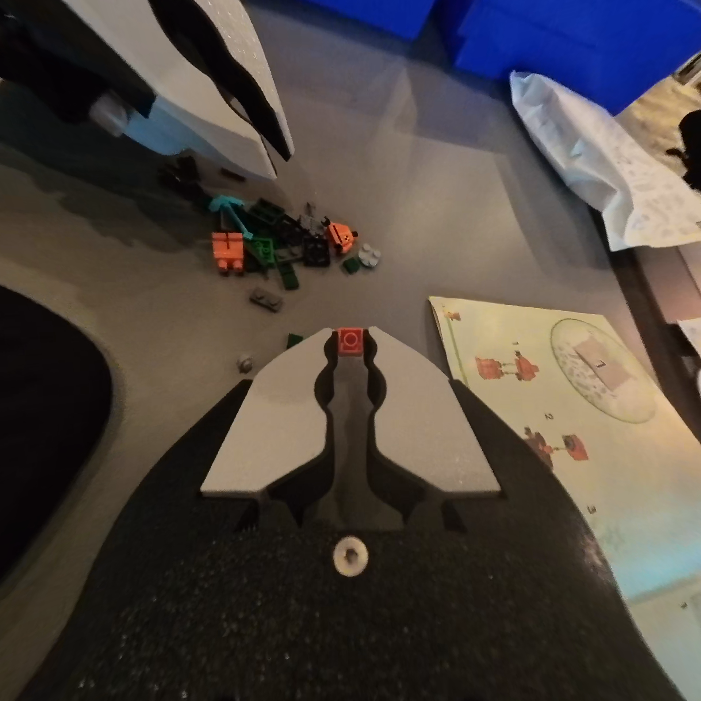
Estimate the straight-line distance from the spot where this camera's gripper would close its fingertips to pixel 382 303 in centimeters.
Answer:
5.2

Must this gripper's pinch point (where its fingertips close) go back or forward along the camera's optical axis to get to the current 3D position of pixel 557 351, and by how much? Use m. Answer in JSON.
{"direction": "forward", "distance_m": 0.064}

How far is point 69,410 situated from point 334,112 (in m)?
0.257

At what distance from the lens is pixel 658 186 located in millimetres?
306

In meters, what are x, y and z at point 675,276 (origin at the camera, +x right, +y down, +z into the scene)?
(0.350, -0.080, 0.317)

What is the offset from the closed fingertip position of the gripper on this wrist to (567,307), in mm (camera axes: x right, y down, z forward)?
(180, -27, 99)

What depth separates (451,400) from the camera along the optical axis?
8.7 centimetres

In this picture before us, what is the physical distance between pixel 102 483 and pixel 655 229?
1.462 ft

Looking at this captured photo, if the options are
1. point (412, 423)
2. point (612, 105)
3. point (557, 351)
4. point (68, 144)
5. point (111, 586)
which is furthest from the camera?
point (612, 105)

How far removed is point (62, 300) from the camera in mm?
133

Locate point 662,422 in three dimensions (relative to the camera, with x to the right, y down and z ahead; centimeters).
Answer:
(21.1, 4.9, 19.9)

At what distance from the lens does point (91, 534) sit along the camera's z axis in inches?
4.39

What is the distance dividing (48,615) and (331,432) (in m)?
0.124

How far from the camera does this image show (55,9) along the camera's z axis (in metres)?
0.090

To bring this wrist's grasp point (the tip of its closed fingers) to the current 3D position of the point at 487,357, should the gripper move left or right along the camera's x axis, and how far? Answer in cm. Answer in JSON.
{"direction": "right", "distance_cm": 8.7}

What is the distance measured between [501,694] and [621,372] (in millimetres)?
255

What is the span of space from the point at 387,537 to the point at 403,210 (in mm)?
220

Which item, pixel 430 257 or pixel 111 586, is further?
pixel 430 257

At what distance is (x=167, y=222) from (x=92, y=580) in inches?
6.45

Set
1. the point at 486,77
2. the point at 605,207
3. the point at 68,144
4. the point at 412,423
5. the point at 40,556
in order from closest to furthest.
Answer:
the point at 412,423 < the point at 40,556 < the point at 68,144 < the point at 605,207 < the point at 486,77

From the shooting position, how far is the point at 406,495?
0.226 ft

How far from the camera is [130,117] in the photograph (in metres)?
0.129

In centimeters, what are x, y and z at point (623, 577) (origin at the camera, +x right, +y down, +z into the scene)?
(14.2, 11.8, 15.3)

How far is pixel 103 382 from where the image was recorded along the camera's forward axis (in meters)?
0.121

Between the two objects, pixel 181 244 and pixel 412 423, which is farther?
pixel 181 244

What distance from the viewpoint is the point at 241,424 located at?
7.9 cm
